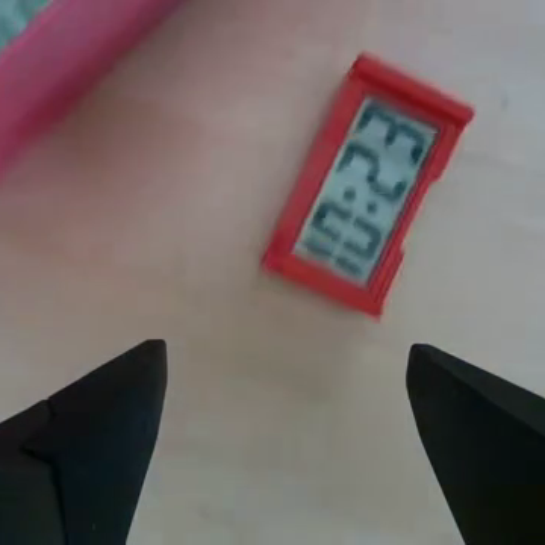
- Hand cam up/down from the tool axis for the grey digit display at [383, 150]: up
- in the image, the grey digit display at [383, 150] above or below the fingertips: above
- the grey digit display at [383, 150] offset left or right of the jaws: 31 millimeters right
